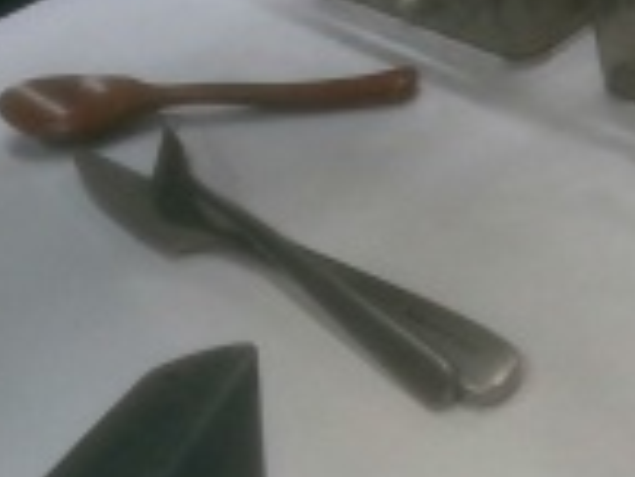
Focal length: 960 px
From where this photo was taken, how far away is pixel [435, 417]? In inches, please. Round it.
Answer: 9 in
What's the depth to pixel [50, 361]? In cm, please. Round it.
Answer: 31 cm
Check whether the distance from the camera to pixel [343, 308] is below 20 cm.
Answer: no
